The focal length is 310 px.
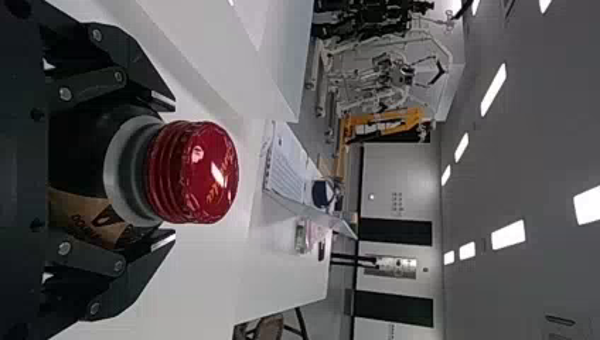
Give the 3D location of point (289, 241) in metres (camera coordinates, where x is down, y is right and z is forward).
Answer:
(0.251, -0.051, 1.064)

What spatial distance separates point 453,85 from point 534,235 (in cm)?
421.5

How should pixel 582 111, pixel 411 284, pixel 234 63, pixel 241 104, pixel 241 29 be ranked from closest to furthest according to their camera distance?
pixel 241 29 → pixel 234 63 → pixel 241 104 → pixel 582 111 → pixel 411 284

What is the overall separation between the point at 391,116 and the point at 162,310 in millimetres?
6158

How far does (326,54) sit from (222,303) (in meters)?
4.313

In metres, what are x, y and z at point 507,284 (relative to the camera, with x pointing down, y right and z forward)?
(1.553, 2.736, 4.102)

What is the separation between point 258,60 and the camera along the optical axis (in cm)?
32.8

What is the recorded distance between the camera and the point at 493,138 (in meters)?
4.920

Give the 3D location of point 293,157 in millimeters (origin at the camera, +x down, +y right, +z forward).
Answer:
(-38, -36, 1067)

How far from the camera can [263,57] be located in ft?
1.738

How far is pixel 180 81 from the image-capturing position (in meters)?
0.338

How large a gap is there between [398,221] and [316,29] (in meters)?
5.881

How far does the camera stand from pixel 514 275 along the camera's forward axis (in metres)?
3.937

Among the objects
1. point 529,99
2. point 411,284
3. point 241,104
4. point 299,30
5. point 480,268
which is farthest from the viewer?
point 411,284

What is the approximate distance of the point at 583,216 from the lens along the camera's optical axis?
2667mm

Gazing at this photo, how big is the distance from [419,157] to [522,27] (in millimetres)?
4168

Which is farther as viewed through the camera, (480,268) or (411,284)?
(411,284)

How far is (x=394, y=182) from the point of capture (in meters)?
7.967

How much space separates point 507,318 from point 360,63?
14.607ft

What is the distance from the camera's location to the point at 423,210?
7657 millimetres

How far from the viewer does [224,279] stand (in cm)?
44.0

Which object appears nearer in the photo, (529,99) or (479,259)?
(529,99)

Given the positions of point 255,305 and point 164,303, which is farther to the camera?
point 255,305
